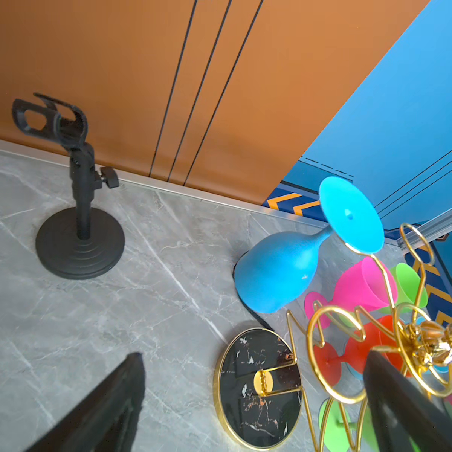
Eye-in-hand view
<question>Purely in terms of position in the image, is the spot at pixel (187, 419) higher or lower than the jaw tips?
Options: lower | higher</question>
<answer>lower</answer>
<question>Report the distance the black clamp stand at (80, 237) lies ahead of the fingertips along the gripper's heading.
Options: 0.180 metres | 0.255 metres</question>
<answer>0.255 metres</answer>
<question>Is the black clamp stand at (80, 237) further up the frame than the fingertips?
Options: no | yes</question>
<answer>yes</answer>
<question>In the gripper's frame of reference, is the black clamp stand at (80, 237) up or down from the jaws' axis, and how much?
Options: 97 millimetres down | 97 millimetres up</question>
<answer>97 millimetres down</answer>
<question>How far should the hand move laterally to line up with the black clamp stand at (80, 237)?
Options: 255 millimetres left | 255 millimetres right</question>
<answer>255 millimetres left</answer>
